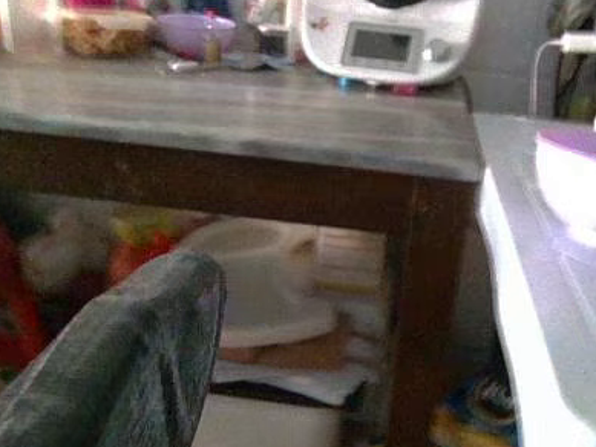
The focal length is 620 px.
camera range to the surface at (343, 54) (cm): 96.7
nearest pick (the surface at (314, 432), the surface at (55, 444)): surface at (55, 444)
closer one (the surface at (111, 58), the surface at (296, 251)): surface at (111, 58)
the surface at (363, 22) depth value (cm): 98.2
the surface at (563, 45) camera range (cm): 93.8
